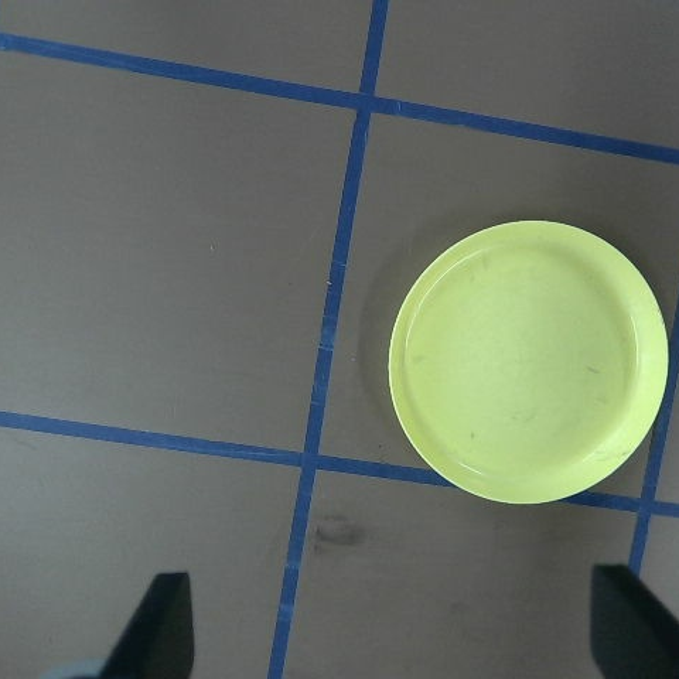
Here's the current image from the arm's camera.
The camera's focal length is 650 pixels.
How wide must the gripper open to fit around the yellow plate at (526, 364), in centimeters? 18.4 cm.
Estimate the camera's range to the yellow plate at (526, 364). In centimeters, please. 43.8 cm.
